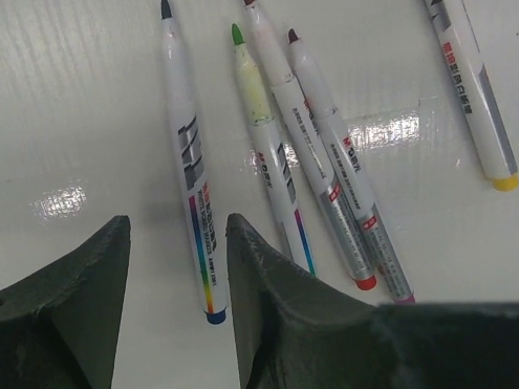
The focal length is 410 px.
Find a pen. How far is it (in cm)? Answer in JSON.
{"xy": [185, 131], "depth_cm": 14.7}
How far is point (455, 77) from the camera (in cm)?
14.6
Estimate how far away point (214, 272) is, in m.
0.165
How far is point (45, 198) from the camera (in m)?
0.162
